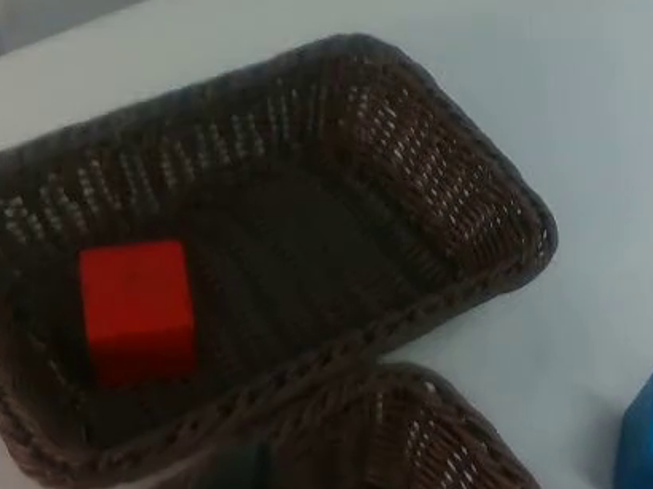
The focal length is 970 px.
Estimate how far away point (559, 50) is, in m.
0.692
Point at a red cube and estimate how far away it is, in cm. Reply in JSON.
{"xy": [139, 311], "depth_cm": 45.6}
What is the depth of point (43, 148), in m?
0.510
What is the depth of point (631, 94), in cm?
66.9
